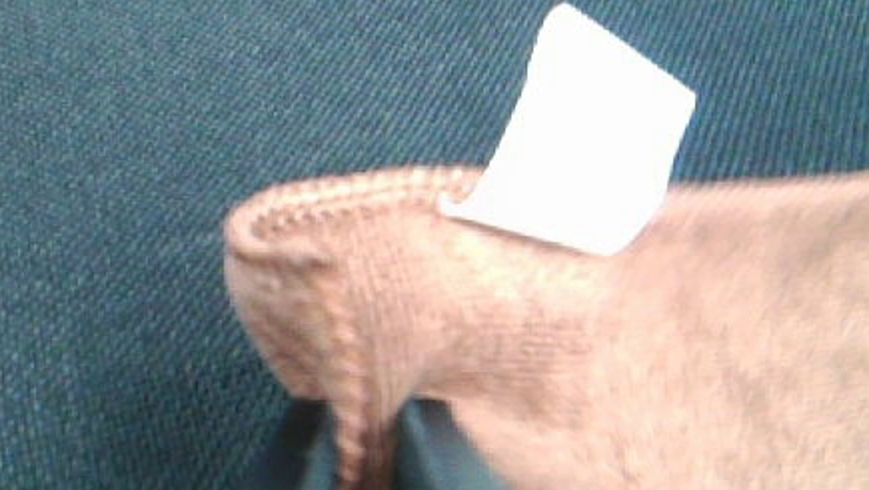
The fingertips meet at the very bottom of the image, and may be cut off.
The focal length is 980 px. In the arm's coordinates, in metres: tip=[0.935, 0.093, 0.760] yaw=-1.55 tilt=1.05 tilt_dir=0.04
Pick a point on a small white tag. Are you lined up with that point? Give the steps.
Small white tag: pixel (576, 177)
Going straight down, the gripper lands at: (361, 472)
Gap right in the picture ≈ 0.038 m
Gap up in the picture ≈ 0.065 m
Picture right, in the arm's axes = (cos(yaw), sin(yaw)) = (cos(-1.55), sin(-1.55)) = (0.021, -1.000)
Picture up, in the arm's axes = (-sin(yaw), cos(yaw)) = (1.000, 0.021)
Move = gap right * picture right + gap up * picture up = 0.038 * (0.021, -1.000) + 0.065 * (1.000, 0.021) = (0.066, -0.037) m
Goal = tip + move = (0.935, 0.093) + (0.066, -0.037) = (1.001, 0.056) m
Distance to move = sqrt(0.066^2 + (-0.037)^2) = 0.076 m
Lined up (within 0.02 m)? 0.076 >= 0.02, so no
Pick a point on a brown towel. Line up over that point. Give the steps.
Brown towel: pixel (746, 411)
Going straight down, the gripper lands at: (361, 472)
Gap right in the picture ≈ 0.059 m
Gap up in the picture ≈ 0.021 m
Picture right, in the arm's axes = (cos(yaw), sin(yaw)) = (cos(-1.55), sin(-1.55)) = (0.021, -1.000)
Picture up, in the arm's axes = (-sin(yaw), cos(yaw)) = (1.000, 0.021)
Move = gap right * picture right + gap up * picture up = 0.059 * (0.021, -1.000) + 0.021 * (1.000, 0.021) = (0.022, -0.059) m
Goal = tip + move = (0.935, 0.093) + (0.022, -0.059) = (0.957, 0.034) m
Distance to move = sqrt(0.022^2 + (-0.059)^2) = 0.063 m
Lined up before moving (within 0.02 m)? 0.063 >= 0.02, so no
